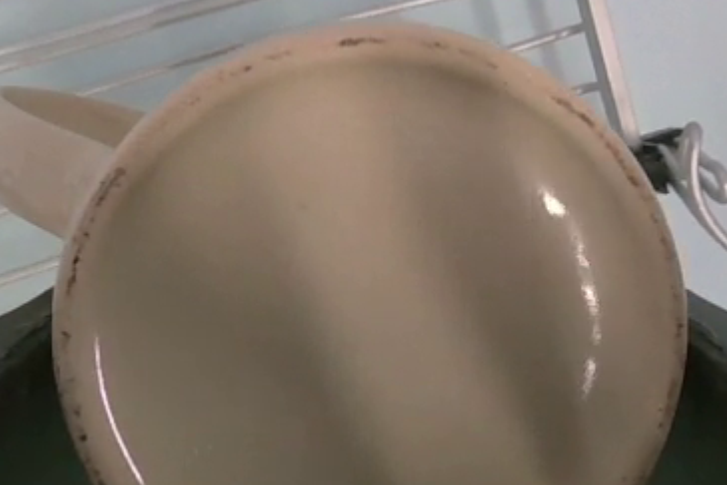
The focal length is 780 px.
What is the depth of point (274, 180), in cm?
8.9
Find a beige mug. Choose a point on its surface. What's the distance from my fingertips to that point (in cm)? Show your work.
Where the fingertips would meet: at (368, 260), depth ~ 14.9 cm
Beige mug: at (368, 316), depth ~ 9.2 cm
Ahead = object depth - fingertip depth = 9.2 - 14.9 = -5.7 cm
Right of the fingertips ~ 0.1 cm
Down from the fingertips ~ 0.0 cm
Straight-line distance = sqrt(ahead**2 + right**2 + down**2) = sqrt((-5.7)**2 + 0.1**2 + 0.0**2) = 5.7 cm
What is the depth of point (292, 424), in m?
0.092
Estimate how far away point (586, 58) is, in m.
0.355
